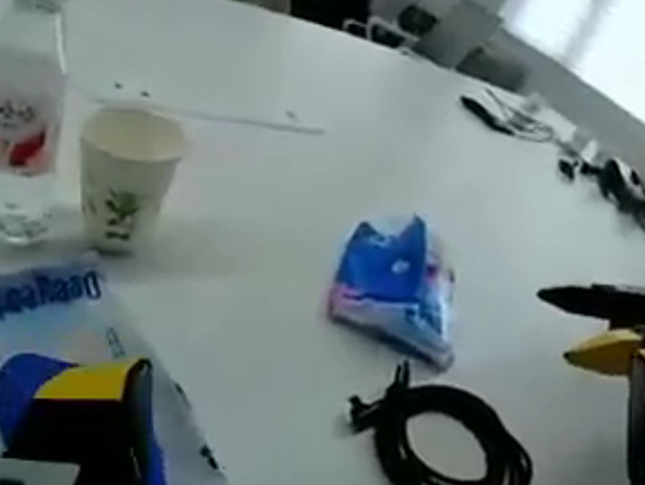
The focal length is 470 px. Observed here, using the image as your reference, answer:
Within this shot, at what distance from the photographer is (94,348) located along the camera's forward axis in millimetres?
231

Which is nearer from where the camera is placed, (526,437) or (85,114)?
(526,437)

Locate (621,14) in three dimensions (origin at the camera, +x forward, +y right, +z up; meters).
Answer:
(1.943, 1.609, 1.185)

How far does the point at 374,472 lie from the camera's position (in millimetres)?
255

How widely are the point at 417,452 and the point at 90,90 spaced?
453 millimetres

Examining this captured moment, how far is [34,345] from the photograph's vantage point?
21.3 cm

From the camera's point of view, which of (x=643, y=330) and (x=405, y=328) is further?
(x=405, y=328)

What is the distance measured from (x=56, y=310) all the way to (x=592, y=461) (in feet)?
1.30

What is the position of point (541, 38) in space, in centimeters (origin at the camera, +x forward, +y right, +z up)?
(235.7, 128.0, 116.8)

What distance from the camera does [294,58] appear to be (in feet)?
2.67

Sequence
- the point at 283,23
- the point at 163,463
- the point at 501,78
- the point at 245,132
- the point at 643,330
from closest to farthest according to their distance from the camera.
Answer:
the point at 163,463
the point at 643,330
the point at 245,132
the point at 283,23
the point at 501,78

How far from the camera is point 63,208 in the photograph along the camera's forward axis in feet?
1.02

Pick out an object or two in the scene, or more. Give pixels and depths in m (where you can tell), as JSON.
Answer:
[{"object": "water bottle", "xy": [18, 103]}, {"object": "paper cup", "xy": [127, 176], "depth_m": 0.262}]

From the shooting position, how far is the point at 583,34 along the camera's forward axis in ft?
7.03

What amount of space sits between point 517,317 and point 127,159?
0.38 metres

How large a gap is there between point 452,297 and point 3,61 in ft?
1.30

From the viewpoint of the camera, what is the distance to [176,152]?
28.5 centimetres

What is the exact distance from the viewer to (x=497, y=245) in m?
0.55
